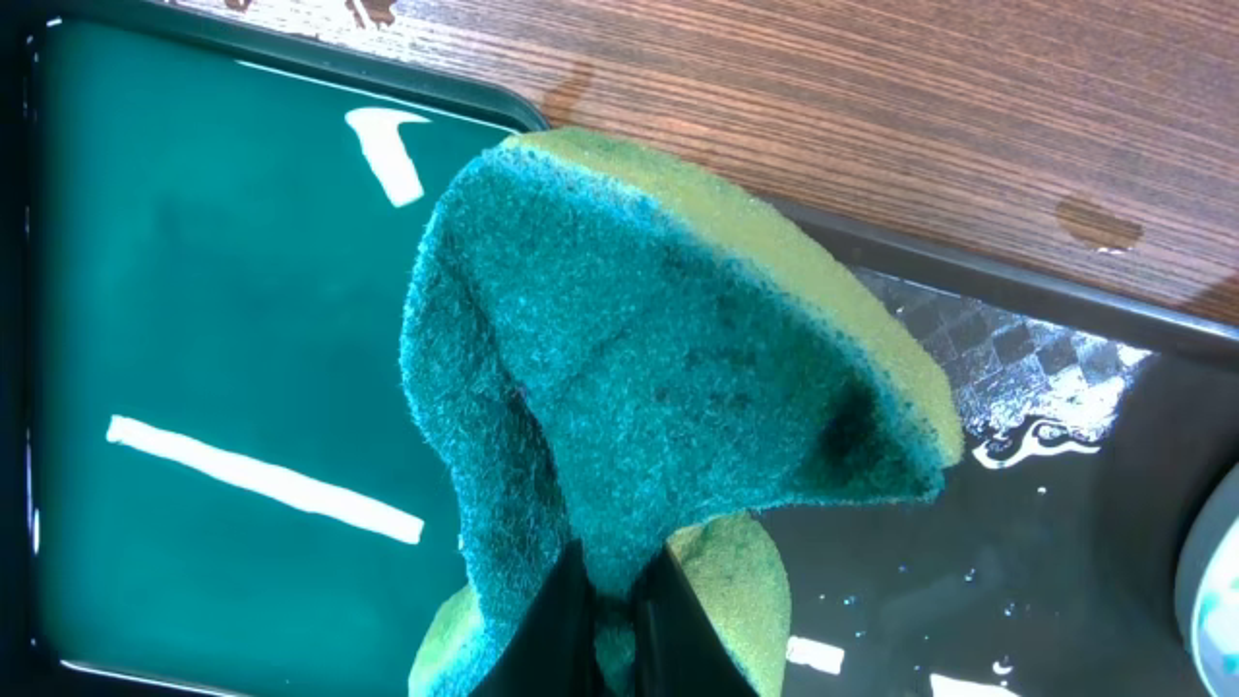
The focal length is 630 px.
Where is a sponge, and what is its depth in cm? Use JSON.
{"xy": [668, 378], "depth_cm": 7.7}
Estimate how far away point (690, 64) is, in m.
0.204
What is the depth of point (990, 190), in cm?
21.3
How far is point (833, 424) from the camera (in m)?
0.073
